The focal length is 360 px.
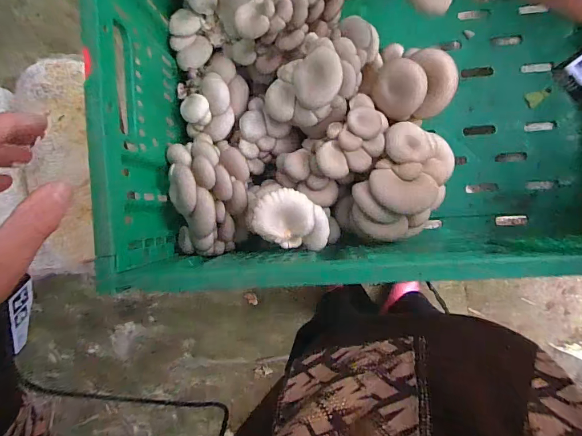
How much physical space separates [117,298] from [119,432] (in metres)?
0.53

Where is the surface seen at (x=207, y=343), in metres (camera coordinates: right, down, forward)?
(-0.332, 0.503, 1.456)

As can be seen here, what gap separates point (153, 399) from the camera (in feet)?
4.73

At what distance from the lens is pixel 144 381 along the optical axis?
1.44m

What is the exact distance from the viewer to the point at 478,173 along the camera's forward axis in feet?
1.67

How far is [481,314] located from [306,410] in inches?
49.42

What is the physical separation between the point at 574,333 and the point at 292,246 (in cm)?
140.7

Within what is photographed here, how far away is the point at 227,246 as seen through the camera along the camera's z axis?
0.46 meters

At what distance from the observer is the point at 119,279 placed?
12.82 inches

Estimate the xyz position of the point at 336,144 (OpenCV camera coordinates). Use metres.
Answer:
(0.051, -0.082, 0.405)

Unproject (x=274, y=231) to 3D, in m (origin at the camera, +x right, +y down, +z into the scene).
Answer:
(-0.018, 0.015, 0.397)

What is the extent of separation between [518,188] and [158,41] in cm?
50.6

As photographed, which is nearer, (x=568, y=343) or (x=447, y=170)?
(x=447, y=170)

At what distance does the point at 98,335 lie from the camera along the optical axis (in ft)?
4.67

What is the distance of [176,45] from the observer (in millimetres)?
471

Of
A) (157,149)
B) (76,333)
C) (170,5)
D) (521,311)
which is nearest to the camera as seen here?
(157,149)

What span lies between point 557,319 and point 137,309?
5.095 ft

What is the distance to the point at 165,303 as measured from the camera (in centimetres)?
143.3

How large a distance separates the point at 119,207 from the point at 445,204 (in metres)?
0.41

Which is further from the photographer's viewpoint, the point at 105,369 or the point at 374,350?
the point at 105,369

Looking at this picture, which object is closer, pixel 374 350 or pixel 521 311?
pixel 374 350

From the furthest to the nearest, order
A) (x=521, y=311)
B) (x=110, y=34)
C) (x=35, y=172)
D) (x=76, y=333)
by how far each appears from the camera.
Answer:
(x=76, y=333) → (x=521, y=311) → (x=35, y=172) → (x=110, y=34)

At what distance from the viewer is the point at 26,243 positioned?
0.20m
